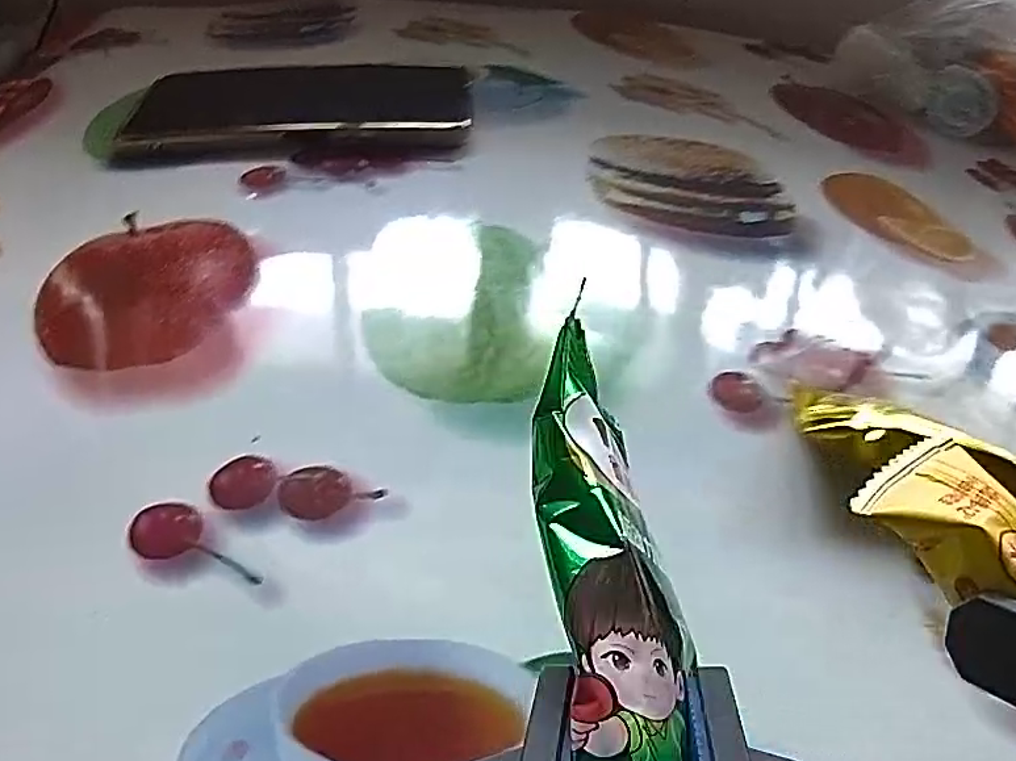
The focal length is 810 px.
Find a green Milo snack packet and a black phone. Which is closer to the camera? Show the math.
Green Milo snack packet: at (632, 652), depth: about 10.5 cm
Black phone: at (203, 112), depth: about 29.8 cm
Compare the depths: 10.5 < 29.8
Answer: green Milo snack packet
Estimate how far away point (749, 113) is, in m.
0.40
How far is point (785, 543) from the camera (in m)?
0.22
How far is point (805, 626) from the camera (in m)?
0.20
